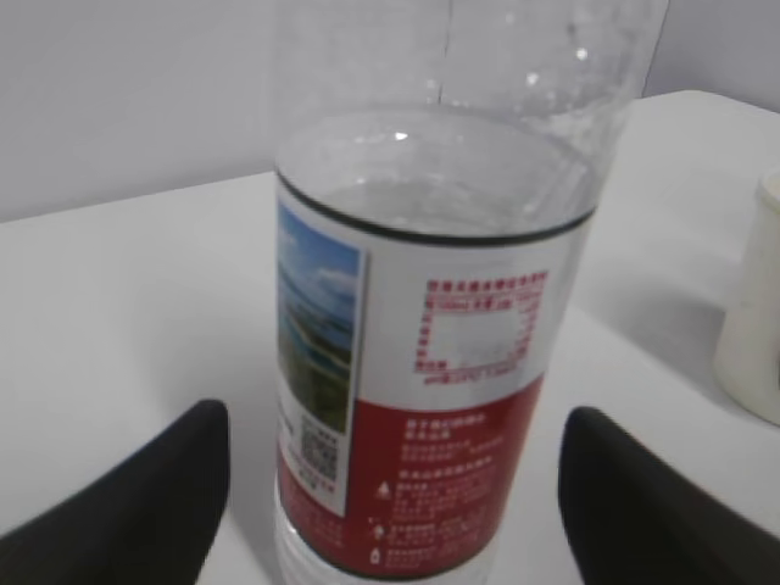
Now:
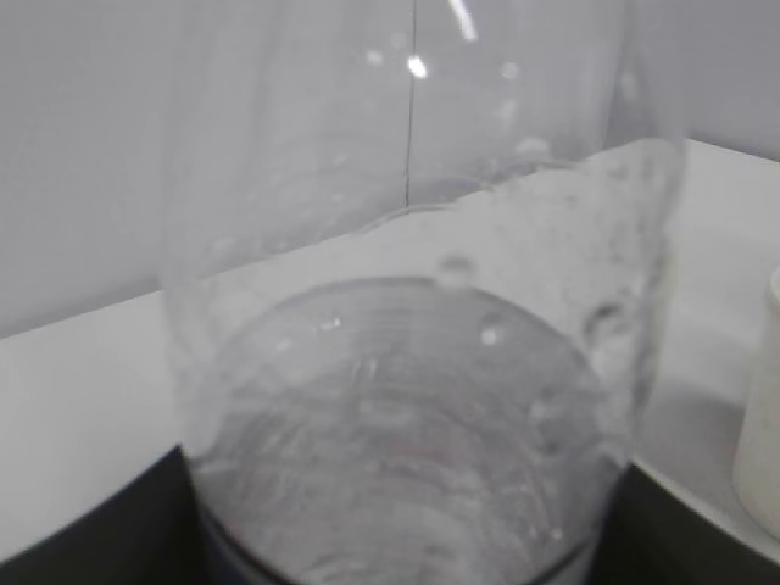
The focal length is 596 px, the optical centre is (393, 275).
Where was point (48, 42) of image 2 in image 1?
out of view
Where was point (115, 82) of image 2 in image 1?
out of view
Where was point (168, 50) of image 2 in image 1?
out of view
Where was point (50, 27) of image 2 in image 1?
out of view
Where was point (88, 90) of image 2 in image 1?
out of view
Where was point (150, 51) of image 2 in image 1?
out of view
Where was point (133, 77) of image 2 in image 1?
out of view
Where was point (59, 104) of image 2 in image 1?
out of view
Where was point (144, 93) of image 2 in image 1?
out of view
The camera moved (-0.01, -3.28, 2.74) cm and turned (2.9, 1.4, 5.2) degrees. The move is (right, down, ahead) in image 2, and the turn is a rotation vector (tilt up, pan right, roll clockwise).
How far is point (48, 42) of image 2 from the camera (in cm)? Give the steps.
In image 1: out of view, so can't triangulate
Estimated depth ≈ 25.7 cm
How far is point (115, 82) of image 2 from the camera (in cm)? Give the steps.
In image 1: out of view, so can't triangulate
Estimated depth ≈ 28.3 cm
